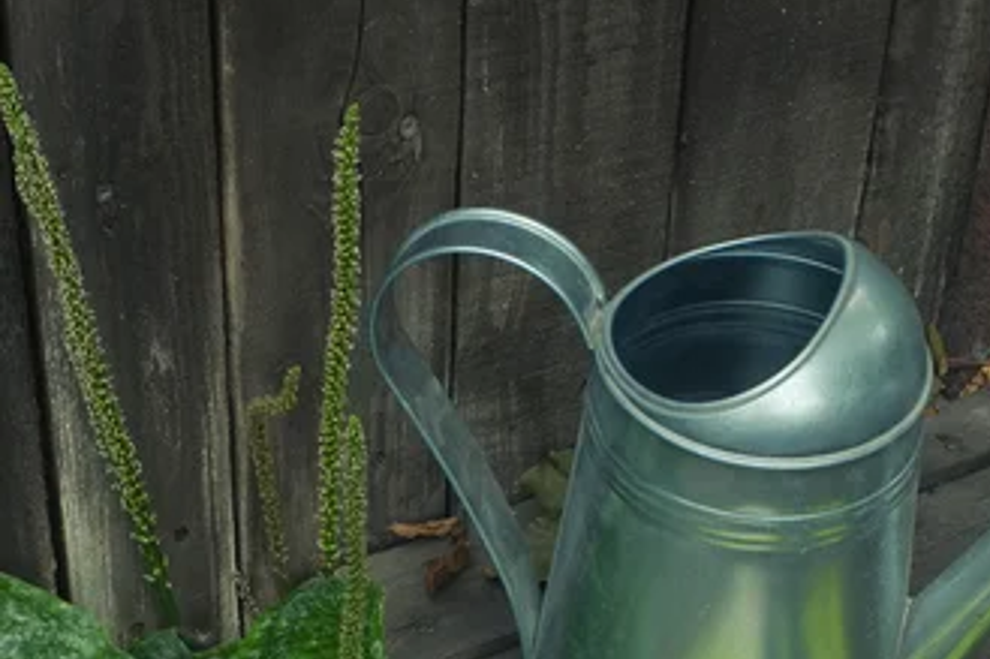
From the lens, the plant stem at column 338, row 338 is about 4.5 feet away.
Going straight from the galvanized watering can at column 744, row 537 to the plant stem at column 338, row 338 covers 0.6 feet.
